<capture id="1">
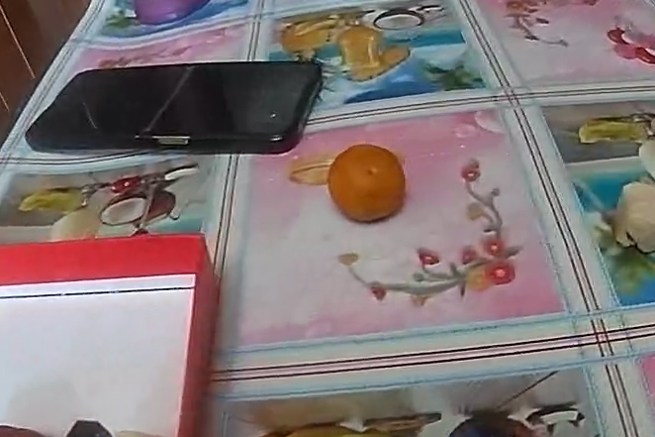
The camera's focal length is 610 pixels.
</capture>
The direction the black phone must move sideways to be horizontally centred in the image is right.
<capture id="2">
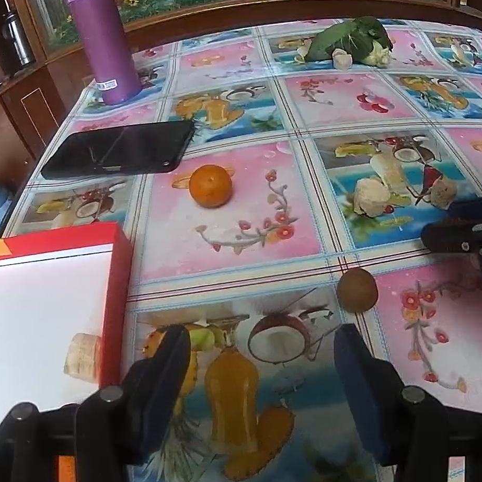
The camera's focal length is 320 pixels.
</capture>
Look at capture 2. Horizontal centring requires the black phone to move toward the right.
